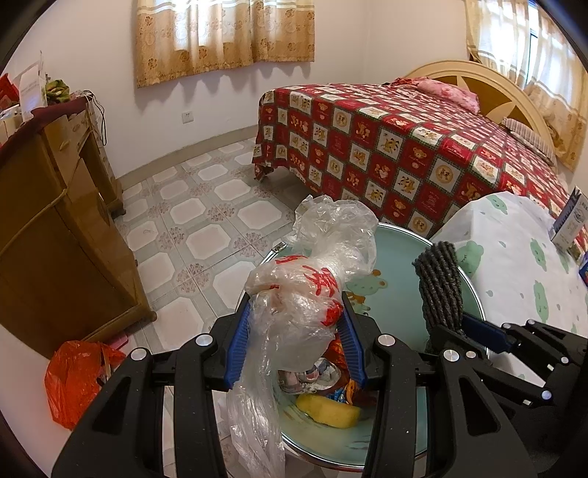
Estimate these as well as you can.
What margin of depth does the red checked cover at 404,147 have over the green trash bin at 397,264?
Approximately 321 mm
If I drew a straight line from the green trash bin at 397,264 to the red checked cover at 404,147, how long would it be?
Approximately 481 mm
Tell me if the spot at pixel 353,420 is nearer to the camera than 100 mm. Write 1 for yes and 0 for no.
0
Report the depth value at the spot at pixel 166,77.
Approximately 1009 mm
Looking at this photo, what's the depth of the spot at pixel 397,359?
Approximately 64 mm
